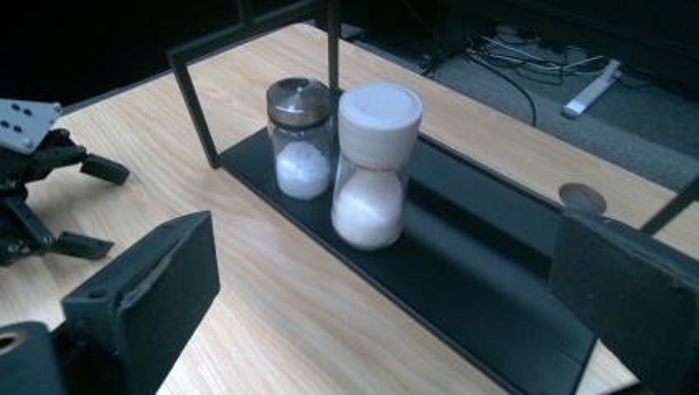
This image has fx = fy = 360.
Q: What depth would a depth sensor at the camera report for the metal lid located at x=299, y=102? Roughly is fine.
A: Approximately 287 mm.
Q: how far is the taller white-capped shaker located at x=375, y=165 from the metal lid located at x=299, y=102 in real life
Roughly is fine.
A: Approximately 90 mm.
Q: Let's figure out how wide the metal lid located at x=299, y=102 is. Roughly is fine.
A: Approximately 50 mm.
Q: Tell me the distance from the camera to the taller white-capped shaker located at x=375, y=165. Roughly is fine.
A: Approximately 245 mm.
